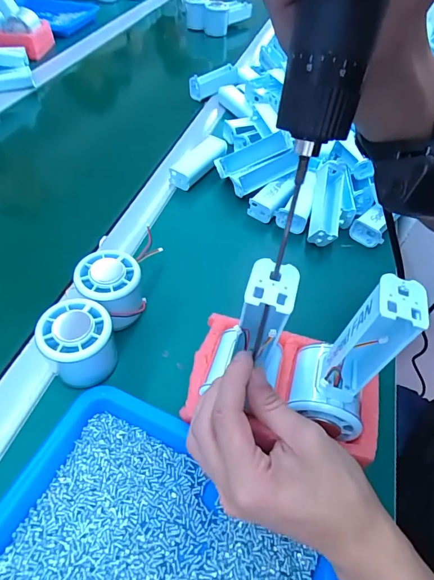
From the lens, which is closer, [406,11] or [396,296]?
[406,11]

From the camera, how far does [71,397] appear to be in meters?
0.322

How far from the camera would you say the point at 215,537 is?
0.259 meters

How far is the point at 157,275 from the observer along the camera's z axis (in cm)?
41.0

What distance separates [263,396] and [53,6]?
1.233m

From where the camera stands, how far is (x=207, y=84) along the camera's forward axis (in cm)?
69.8

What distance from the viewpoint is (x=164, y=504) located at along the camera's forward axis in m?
0.271

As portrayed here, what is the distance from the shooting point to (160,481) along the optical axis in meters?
0.280

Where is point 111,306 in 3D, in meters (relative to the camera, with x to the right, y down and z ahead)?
(-0.092, 0.014, 0.324)

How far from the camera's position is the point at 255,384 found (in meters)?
0.229

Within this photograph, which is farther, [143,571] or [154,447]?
[154,447]

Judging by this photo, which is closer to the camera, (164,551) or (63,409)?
(164,551)

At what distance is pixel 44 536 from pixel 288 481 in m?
0.177

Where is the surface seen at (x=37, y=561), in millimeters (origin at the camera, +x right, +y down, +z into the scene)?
(-116, 176, 243)

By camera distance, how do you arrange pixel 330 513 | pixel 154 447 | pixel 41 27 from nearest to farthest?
pixel 330 513, pixel 154 447, pixel 41 27

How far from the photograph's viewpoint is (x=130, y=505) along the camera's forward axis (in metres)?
0.268

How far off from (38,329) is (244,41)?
1112 mm

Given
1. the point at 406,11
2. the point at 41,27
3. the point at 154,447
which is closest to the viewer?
the point at 406,11

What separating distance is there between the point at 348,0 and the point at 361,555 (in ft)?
0.813

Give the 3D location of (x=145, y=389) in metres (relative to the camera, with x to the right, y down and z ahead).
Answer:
(-0.062, 0.086, 0.324)

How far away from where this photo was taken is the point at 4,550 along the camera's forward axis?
243 mm

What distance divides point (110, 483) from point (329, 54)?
0.958 ft

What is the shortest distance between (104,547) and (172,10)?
1495 millimetres
